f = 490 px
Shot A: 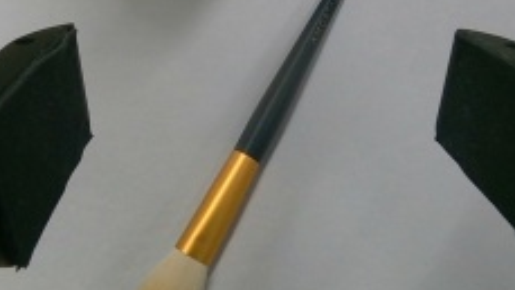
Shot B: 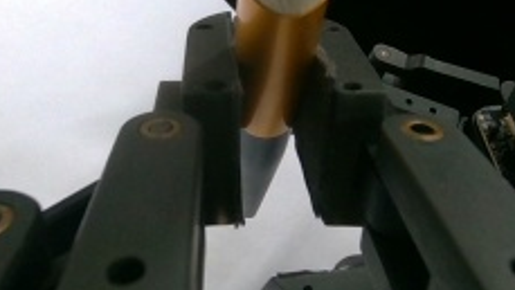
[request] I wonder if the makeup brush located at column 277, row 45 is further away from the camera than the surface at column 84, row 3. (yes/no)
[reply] No
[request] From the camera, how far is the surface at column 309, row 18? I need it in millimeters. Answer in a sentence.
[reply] The z-distance from the camera to the surface at column 309, row 18 is 89 mm.
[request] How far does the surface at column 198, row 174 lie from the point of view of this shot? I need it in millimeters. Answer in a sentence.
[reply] As far as I can tell, the surface at column 198, row 174 is 72 mm from the camera.
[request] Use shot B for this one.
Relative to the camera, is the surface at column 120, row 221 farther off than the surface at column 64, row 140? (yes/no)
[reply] No
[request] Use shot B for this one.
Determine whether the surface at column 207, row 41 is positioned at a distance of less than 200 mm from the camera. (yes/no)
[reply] Yes
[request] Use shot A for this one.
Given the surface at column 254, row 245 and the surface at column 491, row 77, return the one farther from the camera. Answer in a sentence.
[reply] In terms of distance to the camera, between the surface at column 254, row 245 and the surface at column 491, row 77 the larger belongs to the surface at column 254, row 245.
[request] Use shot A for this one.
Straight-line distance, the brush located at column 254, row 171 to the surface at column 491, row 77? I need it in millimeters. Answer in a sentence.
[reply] The brush located at column 254, row 171 and the surface at column 491, row 77 are 124 mm apart.
